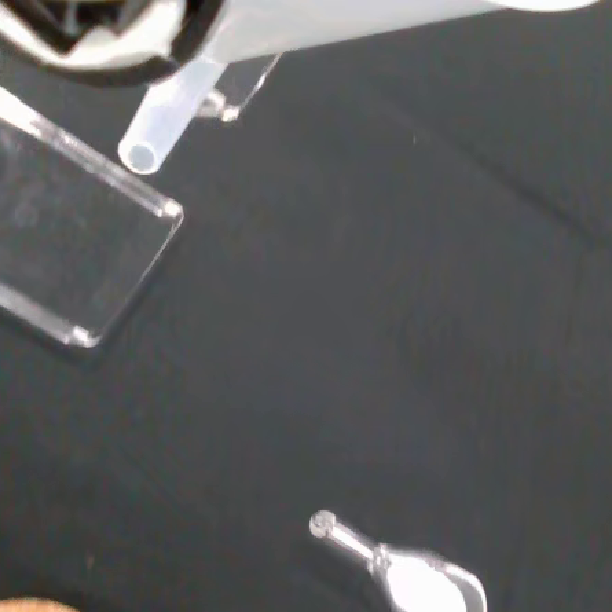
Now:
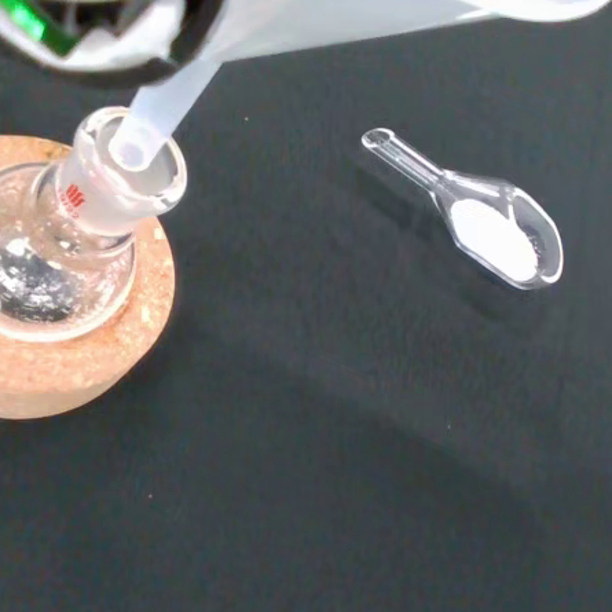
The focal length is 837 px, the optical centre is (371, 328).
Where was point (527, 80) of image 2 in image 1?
[475, 428]
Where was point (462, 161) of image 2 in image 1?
[405, 520]
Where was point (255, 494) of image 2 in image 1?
out of view
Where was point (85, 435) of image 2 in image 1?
out of view
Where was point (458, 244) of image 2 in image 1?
[394, 610]
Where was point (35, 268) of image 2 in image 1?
out of view
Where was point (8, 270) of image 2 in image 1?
out of view
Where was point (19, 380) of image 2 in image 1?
out of view
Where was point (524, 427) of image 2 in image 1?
out of view
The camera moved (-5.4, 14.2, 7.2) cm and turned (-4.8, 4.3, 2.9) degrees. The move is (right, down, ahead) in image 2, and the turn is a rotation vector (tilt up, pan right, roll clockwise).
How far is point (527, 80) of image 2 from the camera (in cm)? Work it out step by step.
In image 1: (475, 428)
Lens distortion: small
Without the rotation = (475, 428) rotated by (4.8, -4.3, -2.9) degrees = (414, 353)
Disparity in y = 353 - 80 = 273 px
Pixels from centre = 353 - 328 = 25 px
Depth = (focal length * move down - pixels from centre * move ahead) / disparity = (837 * 14.2 - 25 * 7.2) / 273 = (11885.4 - 180) / 273 = 11705.4 / 273 = 42.9 cm
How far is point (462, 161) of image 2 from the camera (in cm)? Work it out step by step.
In image 1: (405, 520)
Lens distortion: small
Without the rotation = (405, 520) rotated by (4.8, -4.3, -2.9) degrees = (350, 447)
Disparity in y = 447 - 161 = 286 px
Pixels from centre = 447 - 328 = 119 px
Depth = (focal length * move down - pixels from centre * move ahead) / disparity = (837 * 14.2 - 119 * 7.2) / 286 = (11885.4 - 856.8) / 286 = 11028.6 / 286 = 38.6 cm
